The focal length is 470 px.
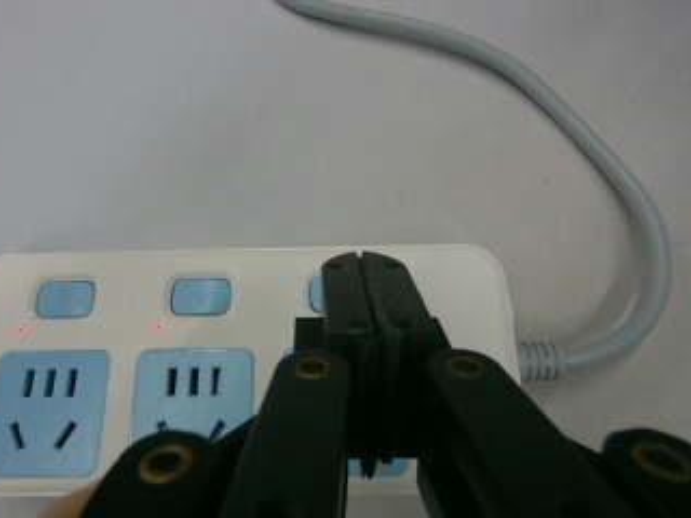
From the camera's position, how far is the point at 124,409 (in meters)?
0.130

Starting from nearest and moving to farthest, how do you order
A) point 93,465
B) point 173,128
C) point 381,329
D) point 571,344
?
point 381,329, point 93,465, point 571,344, point 173,128

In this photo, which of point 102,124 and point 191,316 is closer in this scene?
point 191,316

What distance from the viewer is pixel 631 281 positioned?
0.576ft

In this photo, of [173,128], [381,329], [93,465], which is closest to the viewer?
[381,329]

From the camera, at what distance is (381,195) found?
0.186m

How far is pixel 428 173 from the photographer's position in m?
0.189

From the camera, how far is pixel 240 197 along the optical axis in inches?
7.26

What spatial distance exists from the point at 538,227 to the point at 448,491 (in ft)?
0.445

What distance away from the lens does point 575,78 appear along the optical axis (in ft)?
0.672

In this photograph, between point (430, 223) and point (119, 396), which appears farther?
point (430, 223)

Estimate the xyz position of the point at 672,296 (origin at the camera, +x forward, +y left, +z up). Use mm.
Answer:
(174, -118, -14)

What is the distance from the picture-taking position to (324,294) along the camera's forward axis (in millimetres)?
89

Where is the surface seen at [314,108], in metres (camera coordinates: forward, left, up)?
(0.199, 0.013, 0.064)

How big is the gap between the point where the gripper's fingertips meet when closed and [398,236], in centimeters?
7.0

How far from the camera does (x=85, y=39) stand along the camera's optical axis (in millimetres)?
210

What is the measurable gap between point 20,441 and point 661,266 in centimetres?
20.9

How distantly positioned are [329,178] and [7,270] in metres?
0.116

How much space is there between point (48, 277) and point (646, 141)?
0.748ft

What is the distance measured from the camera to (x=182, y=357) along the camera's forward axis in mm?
135

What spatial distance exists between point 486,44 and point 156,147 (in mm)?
148

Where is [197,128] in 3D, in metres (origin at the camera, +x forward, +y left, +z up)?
(0.195, 0.063, 0.055)

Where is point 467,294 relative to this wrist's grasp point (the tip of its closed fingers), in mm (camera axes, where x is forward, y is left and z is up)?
(31, -33, -3)

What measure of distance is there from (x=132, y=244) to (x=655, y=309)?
18.6 cm

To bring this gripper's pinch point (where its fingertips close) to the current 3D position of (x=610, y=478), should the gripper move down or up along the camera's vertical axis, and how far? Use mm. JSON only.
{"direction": "down", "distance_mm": 19}

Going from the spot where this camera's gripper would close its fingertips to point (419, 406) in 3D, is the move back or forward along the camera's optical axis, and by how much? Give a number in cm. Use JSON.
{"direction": "back", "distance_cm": 3.6}
